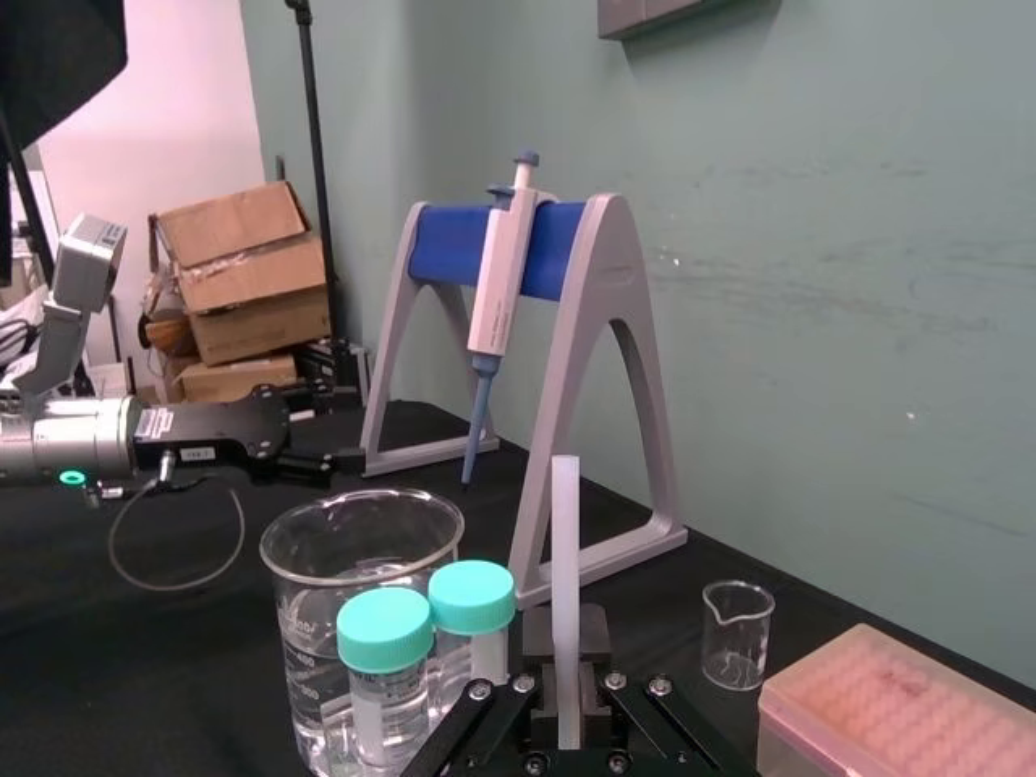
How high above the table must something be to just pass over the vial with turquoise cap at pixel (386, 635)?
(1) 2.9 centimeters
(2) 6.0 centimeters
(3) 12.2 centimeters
3
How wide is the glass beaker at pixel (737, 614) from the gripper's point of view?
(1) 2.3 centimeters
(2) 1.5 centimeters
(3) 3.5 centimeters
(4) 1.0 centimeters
3
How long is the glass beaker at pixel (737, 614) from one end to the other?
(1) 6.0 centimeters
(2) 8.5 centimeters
1
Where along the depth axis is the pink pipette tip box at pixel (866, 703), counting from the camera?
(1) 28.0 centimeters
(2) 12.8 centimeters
1
